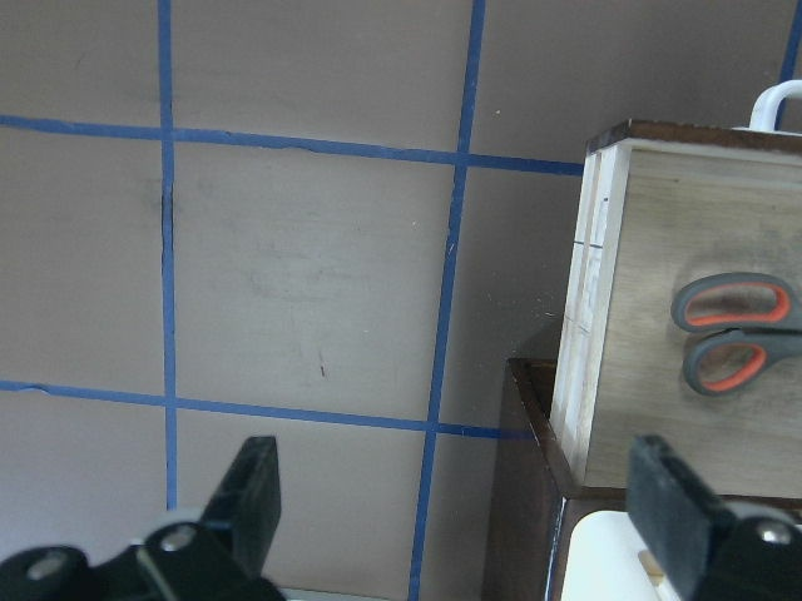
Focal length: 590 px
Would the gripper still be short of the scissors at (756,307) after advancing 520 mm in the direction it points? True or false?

False

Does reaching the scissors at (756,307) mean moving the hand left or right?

Right

